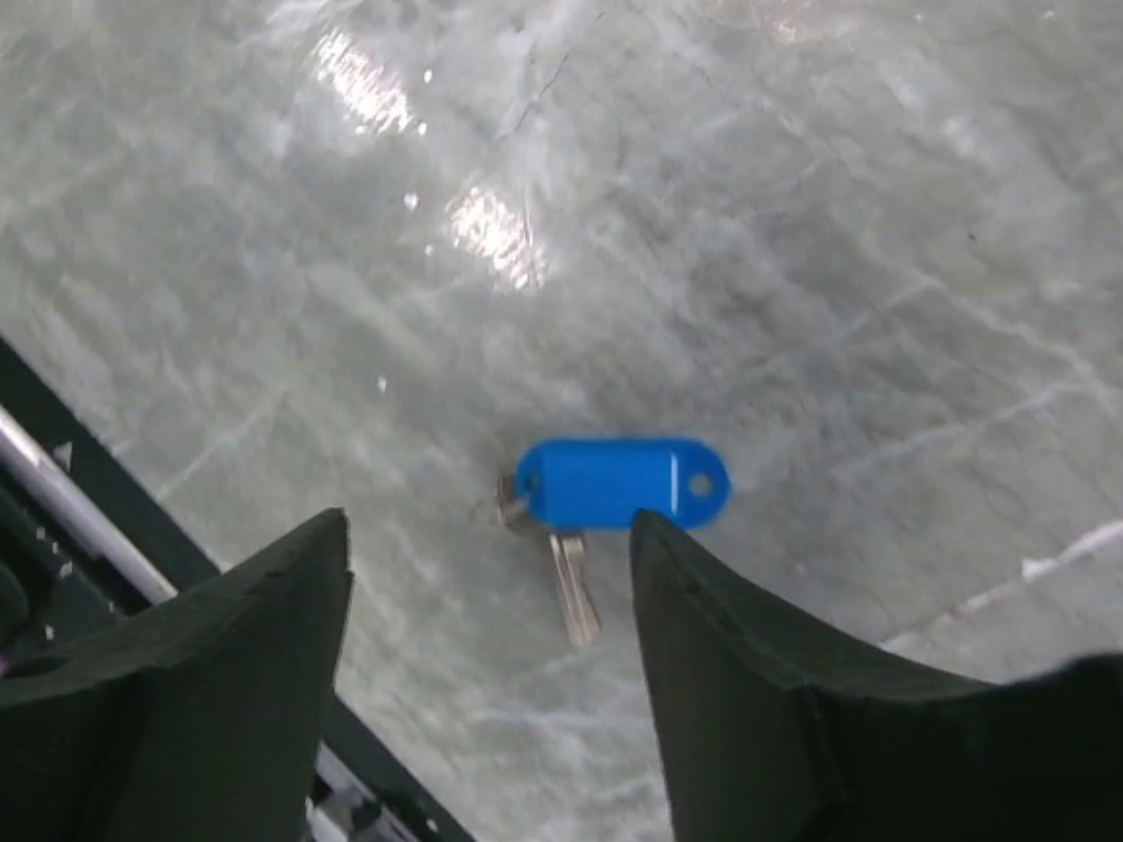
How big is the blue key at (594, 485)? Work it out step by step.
Physical size ~ 4.9 cm
Edges: (516, 485), (730, 485)
Size in pixels = 730 - 516 = 214 px
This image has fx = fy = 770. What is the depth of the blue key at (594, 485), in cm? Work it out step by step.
Depth = focal length * physical size / size in pixels = 770 * 4.9 / 214 = 17.6 cm
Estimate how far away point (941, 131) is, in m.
0.142
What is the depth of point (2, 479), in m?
0.232
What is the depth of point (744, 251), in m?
0.157
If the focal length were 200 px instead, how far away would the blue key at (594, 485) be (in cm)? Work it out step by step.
Depth = focal length * physical size / size in pixels = 200 * 4.9 / 214 = 4.6 cm
